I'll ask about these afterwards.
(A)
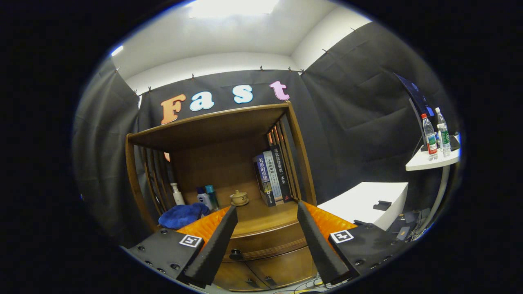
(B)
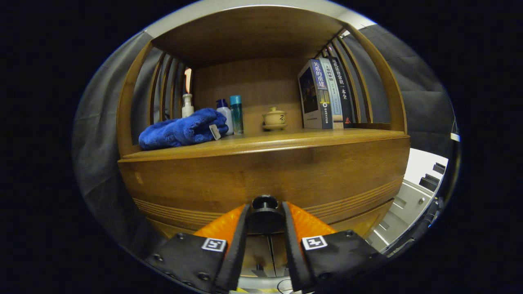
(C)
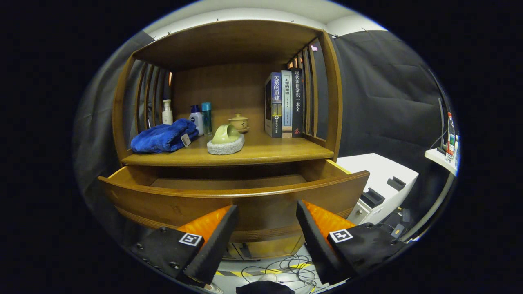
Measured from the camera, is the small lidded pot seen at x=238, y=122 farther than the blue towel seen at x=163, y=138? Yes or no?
Yes

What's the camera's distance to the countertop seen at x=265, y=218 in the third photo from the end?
About 41cm

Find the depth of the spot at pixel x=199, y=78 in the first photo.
About 112cm

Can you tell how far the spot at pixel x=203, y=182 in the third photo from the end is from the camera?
About 65cm

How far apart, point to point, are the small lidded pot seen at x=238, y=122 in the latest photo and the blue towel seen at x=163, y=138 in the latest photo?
About 29cm

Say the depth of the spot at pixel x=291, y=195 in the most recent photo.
About 14cm

